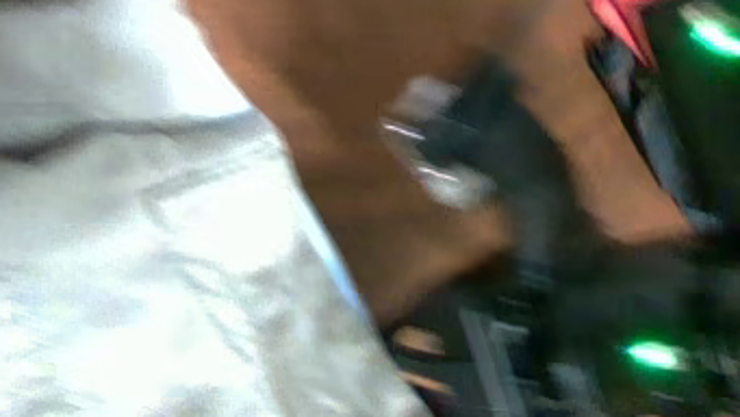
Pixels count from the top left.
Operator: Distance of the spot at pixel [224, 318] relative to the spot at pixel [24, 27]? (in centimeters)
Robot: 13.0
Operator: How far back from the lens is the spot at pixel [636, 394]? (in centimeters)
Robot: 20.3
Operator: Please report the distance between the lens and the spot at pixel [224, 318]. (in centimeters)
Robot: 28.2
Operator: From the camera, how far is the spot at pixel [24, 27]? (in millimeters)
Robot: 257
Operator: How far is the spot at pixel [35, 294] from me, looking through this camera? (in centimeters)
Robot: 24.0
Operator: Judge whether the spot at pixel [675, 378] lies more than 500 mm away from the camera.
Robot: nope
